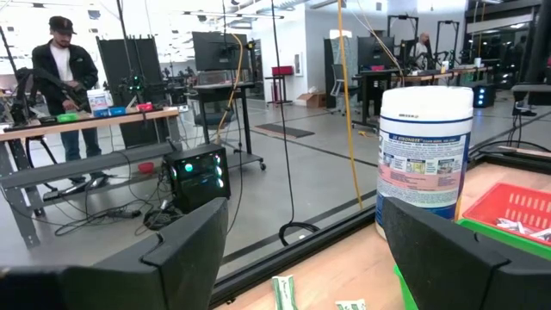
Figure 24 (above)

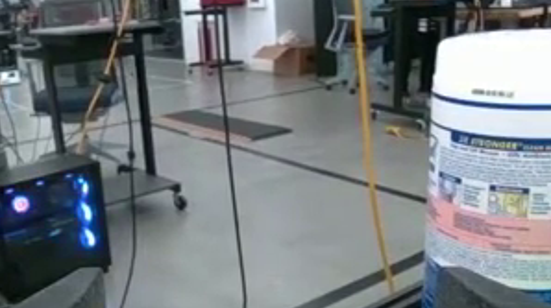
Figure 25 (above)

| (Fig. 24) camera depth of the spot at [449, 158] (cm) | 32 |
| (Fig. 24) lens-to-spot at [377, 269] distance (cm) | 34 |
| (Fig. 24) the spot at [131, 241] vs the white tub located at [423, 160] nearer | white tub located at [423, 160] |
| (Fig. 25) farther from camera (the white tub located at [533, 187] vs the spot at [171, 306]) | spot at [171, 306] |
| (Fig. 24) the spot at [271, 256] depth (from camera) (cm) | 35 |
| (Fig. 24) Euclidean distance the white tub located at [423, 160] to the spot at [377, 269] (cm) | 14 |
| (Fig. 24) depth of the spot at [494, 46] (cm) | 414 |
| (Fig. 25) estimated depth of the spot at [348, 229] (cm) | 235 |
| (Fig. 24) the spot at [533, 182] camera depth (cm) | 53 |
